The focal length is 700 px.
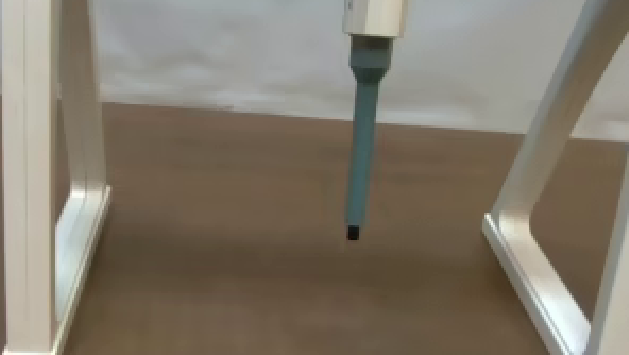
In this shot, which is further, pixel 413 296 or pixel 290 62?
pixel 290 62

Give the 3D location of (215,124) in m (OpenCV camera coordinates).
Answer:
(-0.087, -0.046, 0.601)

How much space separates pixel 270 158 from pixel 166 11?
16.3cm

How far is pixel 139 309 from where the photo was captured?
37.8cm

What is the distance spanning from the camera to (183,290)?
1.308ft

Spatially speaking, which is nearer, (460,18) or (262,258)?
(262,258)

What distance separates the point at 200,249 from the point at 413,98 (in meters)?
0.30

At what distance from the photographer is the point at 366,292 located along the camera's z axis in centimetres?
42.3

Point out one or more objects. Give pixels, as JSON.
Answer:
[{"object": "pipette", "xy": [368, 88]}]

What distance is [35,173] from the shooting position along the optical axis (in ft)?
0.97

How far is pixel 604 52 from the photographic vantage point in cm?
41.0

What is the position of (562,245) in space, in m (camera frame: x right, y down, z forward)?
(0.171, 0.048, 0.501)

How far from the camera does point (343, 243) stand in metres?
0.47

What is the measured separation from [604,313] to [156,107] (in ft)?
1.34

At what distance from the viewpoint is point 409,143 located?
621mm

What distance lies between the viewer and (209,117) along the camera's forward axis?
613 millimetres

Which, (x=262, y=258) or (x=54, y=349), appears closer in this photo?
(x=54, y=349)

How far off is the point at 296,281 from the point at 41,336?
15.7 centimetres
